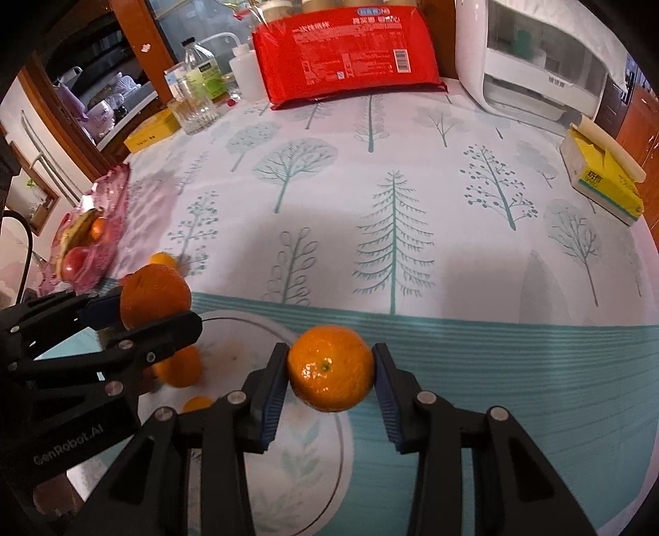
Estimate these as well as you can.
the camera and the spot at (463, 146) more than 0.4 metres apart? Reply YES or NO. NO
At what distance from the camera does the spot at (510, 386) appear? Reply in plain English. Around 0.133 metres.
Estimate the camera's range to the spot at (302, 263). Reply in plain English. 0.202 metres.
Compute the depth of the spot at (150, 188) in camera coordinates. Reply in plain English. Estimated at 0.320 metres.
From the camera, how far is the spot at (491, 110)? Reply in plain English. Estimated at 0.261 metres.
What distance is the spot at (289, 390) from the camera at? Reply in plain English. The camera is 0.160 metres from the spot at (289, 390).
